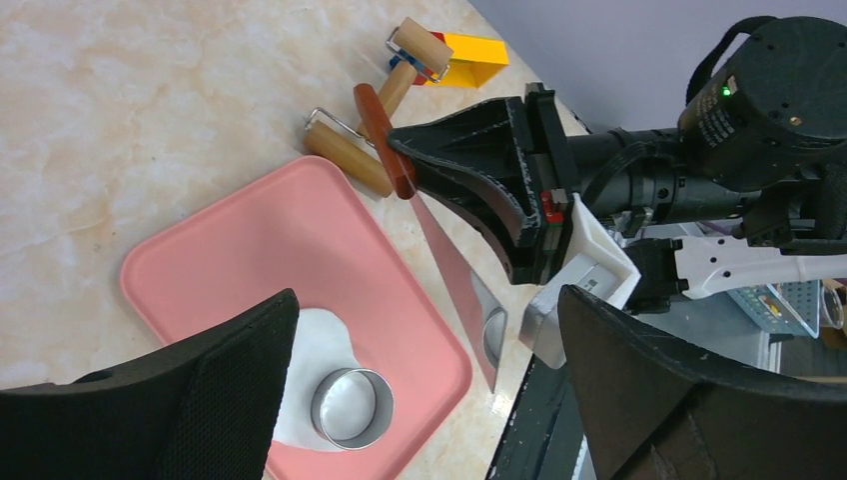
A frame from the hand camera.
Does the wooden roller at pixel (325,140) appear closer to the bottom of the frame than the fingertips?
no
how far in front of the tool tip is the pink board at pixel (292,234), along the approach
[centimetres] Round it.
19
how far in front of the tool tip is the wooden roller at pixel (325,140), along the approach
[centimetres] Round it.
28
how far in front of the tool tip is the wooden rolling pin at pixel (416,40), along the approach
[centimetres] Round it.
37
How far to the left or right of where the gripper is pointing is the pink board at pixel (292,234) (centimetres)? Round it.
left by 14
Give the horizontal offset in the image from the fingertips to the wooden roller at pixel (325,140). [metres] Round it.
left by 0.11
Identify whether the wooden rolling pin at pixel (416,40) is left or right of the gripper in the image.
left
